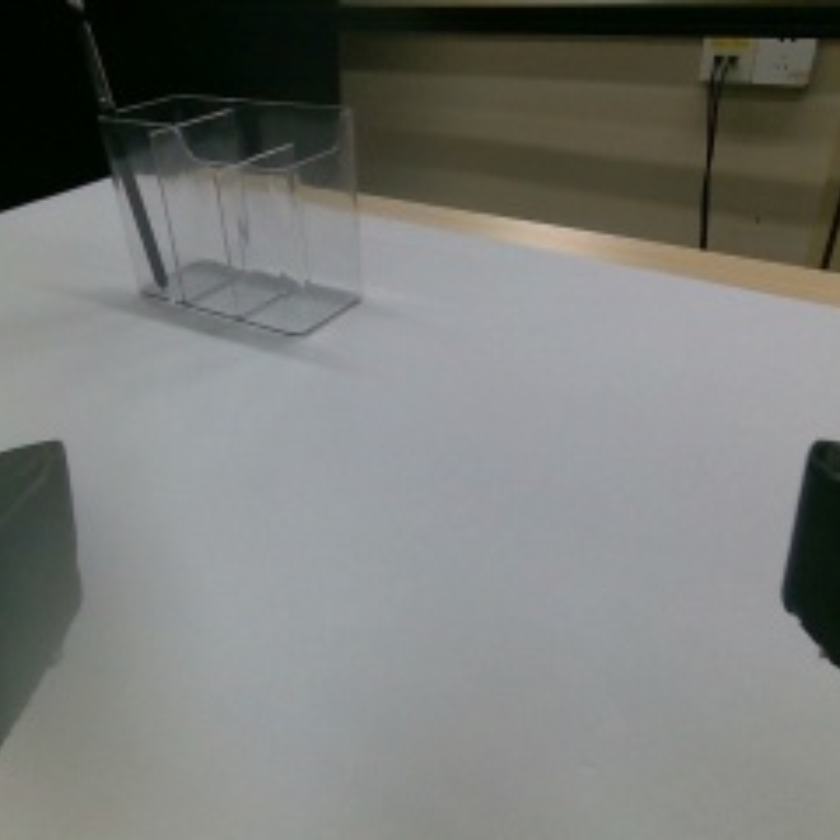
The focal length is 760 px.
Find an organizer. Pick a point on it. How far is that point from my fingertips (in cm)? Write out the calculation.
Where the fingertips would meet: pixel (422, 463), depth: about 11.2 cm
Organizer: pixel (232, 166), depth: about 35.2 cm
Forward = object depth - fingertip depth = 35.2 - 11.2 = 24.0 cm
Right of the fingertips: about -6.9 cm
Down from the fingertips: about -12.4 cm
Total distance = sqrt(forward^2 + right^2 + down^2) = sqrt(24.0^2 + (-6.9)^2 + (-12.4)^2) = 27.9 cm
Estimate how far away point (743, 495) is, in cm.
26.2
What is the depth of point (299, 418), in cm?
32.2
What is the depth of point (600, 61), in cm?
139.0
